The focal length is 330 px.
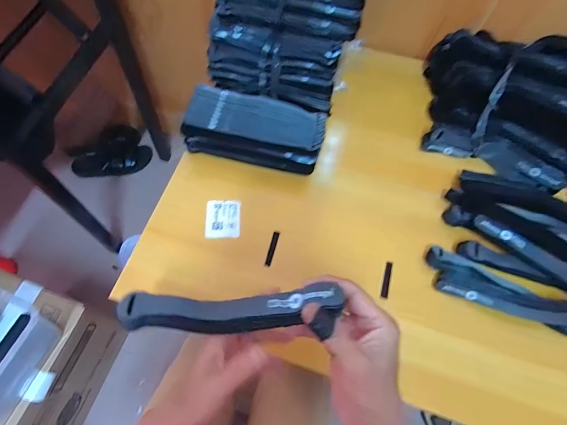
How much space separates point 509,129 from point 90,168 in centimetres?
106.5

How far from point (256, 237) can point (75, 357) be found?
0.456 metres

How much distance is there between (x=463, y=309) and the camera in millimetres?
561

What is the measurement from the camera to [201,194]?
0.509m

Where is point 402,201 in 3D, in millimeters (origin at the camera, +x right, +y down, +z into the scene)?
(237, -23, 685)

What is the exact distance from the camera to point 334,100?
2.356 ft

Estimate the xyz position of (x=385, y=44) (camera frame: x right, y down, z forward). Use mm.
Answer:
(207, -348, 696)

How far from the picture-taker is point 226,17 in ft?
1.570

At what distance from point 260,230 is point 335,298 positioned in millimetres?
300

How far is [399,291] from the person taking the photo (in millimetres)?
627

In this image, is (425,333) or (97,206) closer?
(425,333)

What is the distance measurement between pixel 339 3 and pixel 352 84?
26.8cm

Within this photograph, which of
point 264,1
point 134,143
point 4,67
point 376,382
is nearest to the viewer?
point 376,382

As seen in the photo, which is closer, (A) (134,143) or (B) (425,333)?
(B) (425,333)

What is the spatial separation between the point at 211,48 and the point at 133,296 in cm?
40.3

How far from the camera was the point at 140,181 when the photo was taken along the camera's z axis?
1.063m

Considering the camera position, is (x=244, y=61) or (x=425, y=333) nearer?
(x=244, y=61)

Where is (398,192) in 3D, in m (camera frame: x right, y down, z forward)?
(0.230, -0.041, 0.690)

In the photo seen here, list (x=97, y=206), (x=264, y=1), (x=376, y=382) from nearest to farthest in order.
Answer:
(x=376, y=382) < (x=264, y=1) < (x=97, y=206)

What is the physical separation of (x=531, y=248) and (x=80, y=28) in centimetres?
82.5

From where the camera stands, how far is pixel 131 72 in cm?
80.1

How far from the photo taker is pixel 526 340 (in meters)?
0.493

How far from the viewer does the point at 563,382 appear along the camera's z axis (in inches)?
17.70
